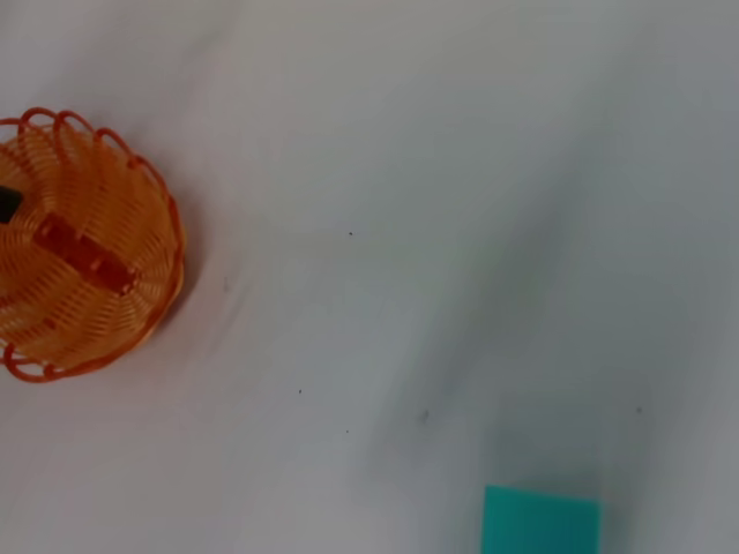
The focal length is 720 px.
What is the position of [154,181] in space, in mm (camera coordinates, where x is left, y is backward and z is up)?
(95, -350, 43)

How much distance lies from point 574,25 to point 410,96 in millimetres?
80

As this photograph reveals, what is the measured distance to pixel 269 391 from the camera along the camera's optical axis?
0.327 m

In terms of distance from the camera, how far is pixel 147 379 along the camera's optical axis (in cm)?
33.9

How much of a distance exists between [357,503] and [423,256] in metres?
0.112

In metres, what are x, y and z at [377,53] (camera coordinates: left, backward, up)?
(-0.013, -0.345, 0.104)

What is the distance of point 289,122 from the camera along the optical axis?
0.345m

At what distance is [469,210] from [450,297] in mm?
40

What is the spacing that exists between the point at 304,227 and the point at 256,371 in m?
0.070

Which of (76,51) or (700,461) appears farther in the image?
(76,51)

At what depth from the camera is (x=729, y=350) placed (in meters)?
0.297

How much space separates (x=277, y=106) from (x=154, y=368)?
13.9 centimetres

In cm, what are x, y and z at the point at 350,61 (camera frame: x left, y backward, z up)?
(0.0, -34.7, 10.1)

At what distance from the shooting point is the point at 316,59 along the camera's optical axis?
1.149 feet

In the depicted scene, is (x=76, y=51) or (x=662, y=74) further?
(x=76, y=51)

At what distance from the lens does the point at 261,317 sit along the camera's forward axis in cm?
33.3

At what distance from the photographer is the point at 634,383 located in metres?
0.301

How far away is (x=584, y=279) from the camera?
310 mm

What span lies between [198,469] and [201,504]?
0.016 m

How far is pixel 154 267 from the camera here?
33.8cm

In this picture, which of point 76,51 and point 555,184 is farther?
point 76,51
